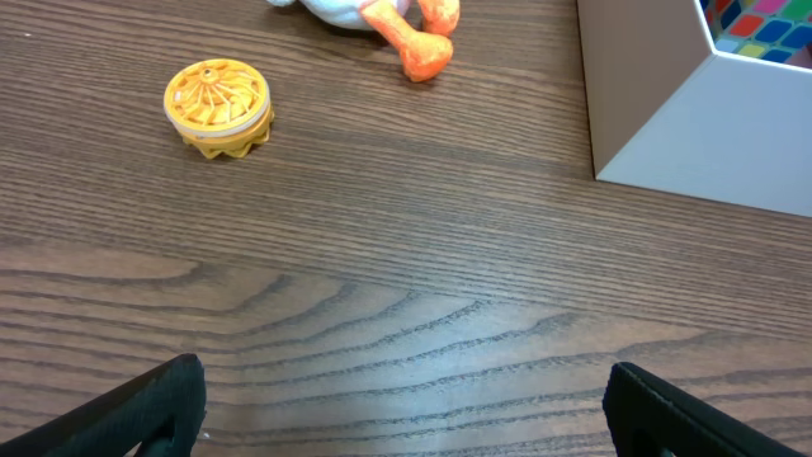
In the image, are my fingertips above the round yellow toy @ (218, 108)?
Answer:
no
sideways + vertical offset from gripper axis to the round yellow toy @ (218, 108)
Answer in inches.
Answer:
left: 3.6 in, then up: 1.5 in
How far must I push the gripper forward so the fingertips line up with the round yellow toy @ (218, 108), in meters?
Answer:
0.136 m
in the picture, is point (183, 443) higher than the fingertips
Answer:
no
